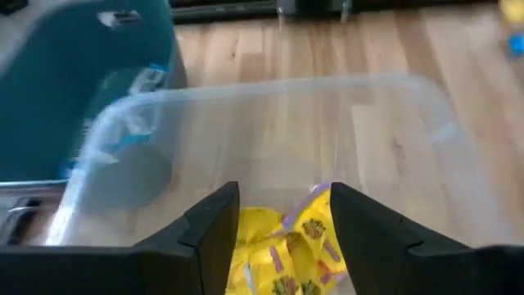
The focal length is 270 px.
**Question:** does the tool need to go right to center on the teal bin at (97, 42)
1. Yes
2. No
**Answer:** 2

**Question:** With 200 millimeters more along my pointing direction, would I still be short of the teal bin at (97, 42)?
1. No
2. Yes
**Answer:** 2

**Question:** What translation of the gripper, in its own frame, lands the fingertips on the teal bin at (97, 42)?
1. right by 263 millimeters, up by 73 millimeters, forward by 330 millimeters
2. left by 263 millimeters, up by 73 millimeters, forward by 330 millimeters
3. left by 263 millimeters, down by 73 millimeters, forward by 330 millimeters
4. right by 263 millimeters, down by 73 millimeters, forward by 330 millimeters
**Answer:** 2

